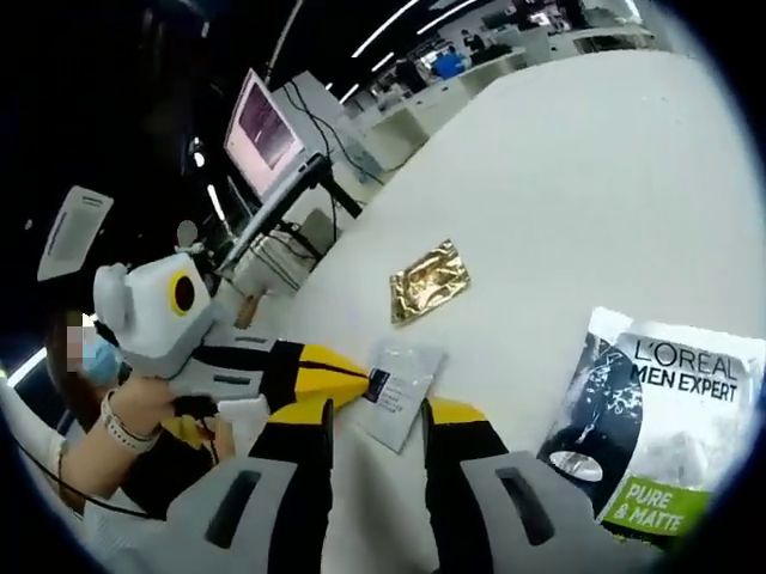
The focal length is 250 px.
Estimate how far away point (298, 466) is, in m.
0.060
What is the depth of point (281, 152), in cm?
45.3
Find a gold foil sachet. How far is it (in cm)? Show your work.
Pixel: (424, 286)
Endpoints: (391, 306), (461, 260)
Apparent size = sqrt((461 - 391)^2 + (306 - 260)^2) = 84 px
Physical size ≈ 6.5 cm
Distance = focal length * physical size / apparent size = 250 * 6.5 / 84 = 19.3 cm
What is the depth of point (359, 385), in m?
0.155
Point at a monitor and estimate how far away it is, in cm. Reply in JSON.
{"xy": [265, 148], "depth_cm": 47.7}
